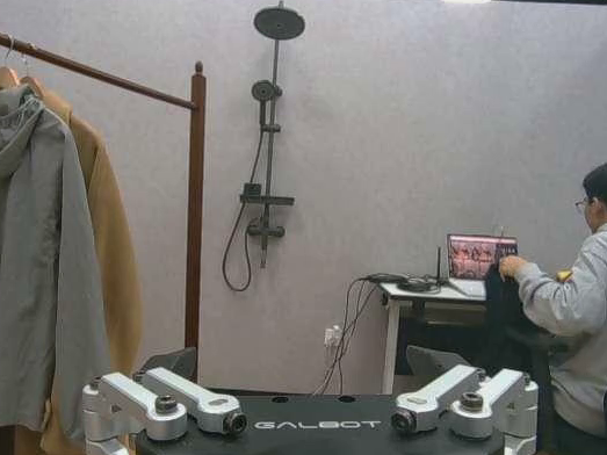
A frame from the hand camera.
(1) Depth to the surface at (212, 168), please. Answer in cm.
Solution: 241
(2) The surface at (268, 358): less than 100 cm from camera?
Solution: No.
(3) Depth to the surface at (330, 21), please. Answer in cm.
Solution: 240
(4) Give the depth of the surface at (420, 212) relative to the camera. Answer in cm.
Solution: 245
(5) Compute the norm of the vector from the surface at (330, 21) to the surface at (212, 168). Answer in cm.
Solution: 96
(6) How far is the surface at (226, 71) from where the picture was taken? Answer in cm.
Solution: 239
